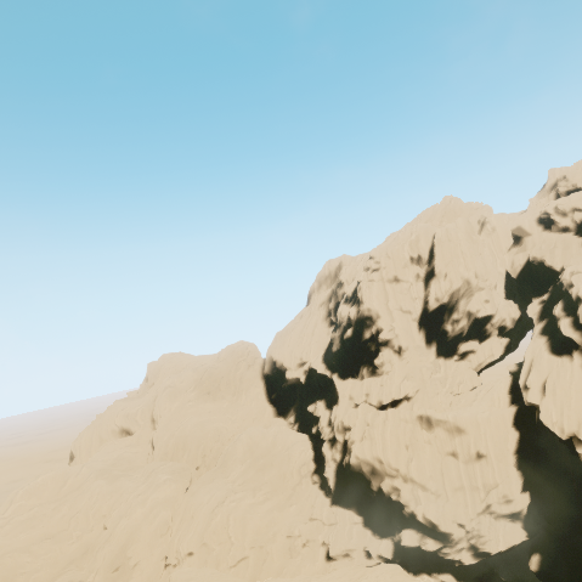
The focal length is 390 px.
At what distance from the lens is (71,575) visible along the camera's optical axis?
45.9m

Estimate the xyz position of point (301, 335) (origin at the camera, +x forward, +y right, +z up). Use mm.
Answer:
(70894, 1853, -7856)

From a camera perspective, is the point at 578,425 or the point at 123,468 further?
the point at 123,468

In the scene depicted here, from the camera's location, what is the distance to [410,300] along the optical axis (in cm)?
5188

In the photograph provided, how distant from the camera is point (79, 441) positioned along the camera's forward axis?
72.5 m

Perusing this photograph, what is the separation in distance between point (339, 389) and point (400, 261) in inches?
769

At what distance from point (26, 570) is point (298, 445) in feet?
114

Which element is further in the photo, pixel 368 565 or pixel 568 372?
pixel 368 565

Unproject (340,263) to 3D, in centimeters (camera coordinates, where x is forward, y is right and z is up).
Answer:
(7275, 920, 541)

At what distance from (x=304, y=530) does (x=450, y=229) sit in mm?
42511

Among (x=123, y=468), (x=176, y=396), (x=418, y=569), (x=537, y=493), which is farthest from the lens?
(x=176, y=396)

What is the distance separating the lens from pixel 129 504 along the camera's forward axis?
51276mm

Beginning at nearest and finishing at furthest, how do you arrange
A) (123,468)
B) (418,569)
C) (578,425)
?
(578,425)
(418,569)
(123,468)

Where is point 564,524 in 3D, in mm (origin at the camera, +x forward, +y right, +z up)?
(38562, 25089, -21278)

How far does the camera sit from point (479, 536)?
4321cm

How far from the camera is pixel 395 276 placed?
50923 millimetres

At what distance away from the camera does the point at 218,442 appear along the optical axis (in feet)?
214

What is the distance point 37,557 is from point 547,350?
62967 millimetres

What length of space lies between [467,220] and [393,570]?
42.2 meters

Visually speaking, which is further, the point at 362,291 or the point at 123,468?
the point at 123,468

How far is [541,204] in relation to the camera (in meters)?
67.6

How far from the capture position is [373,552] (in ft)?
156

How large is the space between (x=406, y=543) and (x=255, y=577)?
709 inches
